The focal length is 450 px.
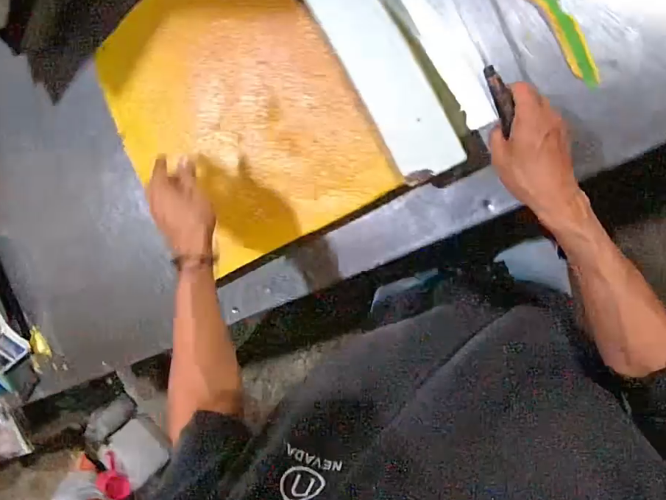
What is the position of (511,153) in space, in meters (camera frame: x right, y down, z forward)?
(0.156, -0.085, 0.368)

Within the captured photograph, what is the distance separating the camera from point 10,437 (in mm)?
1271

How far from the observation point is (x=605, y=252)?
0.333 meters

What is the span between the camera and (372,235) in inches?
21.78

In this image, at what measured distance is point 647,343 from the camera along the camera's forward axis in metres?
0.314

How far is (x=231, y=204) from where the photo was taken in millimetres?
577

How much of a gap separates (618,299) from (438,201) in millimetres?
246

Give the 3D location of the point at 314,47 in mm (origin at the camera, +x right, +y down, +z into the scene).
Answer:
(-21, -238, 495)

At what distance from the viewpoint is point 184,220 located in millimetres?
464

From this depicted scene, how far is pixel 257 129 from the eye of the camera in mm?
544

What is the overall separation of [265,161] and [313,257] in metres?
0.138

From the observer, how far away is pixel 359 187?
51.5 cm

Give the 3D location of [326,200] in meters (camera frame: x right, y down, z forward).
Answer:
(-0.008, -0.058, 0.531)

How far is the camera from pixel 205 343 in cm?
41.7
